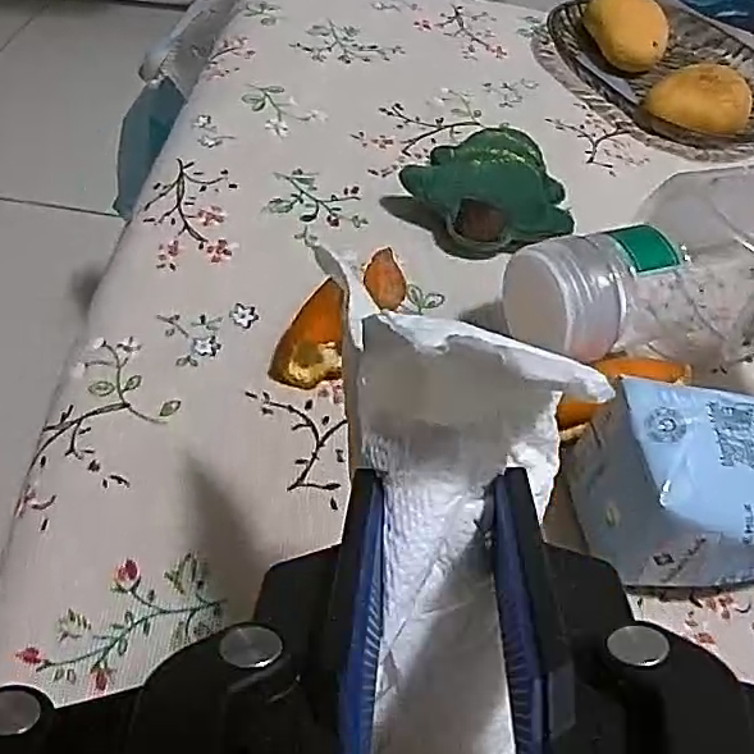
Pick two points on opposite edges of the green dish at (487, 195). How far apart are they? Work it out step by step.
True span: about 4.7 cm
Edge pixels: (432, 217), (546, 171)
Span in the image = sqrt((546 - 432)^2 + (217 - 171)^2) = 123 px
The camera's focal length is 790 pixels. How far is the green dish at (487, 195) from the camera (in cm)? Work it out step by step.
Distance = focal length * true span / span in the image = 790 * 4.7 / 123 = 30.2 cm
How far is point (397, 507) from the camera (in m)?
0.12
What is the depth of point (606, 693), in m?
0.07
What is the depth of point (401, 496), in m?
0.12
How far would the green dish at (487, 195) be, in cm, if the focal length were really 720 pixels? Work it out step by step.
Distance = focal length * true span / span in the image = 720 * 4.7 / 123 = 27.5 cm
